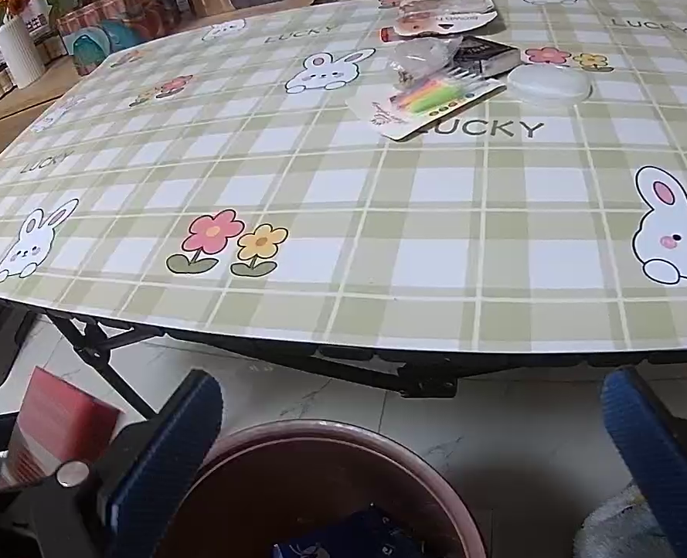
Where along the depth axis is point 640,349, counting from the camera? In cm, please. ~17.0 cm
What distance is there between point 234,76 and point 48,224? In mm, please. ~251 mm
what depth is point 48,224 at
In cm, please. ~36.2 cm
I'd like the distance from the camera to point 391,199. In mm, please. ~272 mm
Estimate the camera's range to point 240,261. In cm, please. ~26.7 cm
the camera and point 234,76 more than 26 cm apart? yes
